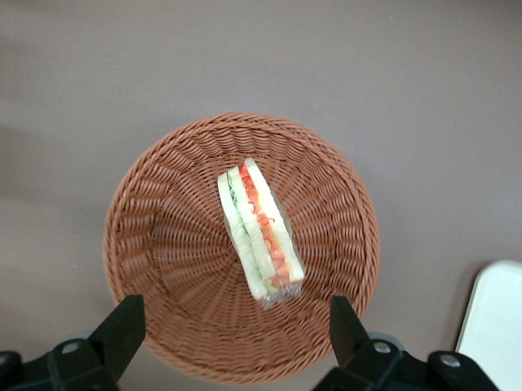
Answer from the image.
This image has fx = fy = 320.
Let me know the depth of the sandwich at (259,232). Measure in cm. Around 27.6 cm
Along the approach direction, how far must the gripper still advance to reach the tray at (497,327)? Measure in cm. Around 21.4 cm
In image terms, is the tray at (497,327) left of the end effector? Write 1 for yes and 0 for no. 0
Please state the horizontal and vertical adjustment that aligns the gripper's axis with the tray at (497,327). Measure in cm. Right: 31.1 cm and down: 14.8 cm
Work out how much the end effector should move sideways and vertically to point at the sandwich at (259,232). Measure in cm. Right: 1.0 cm and up: 0.5 cm
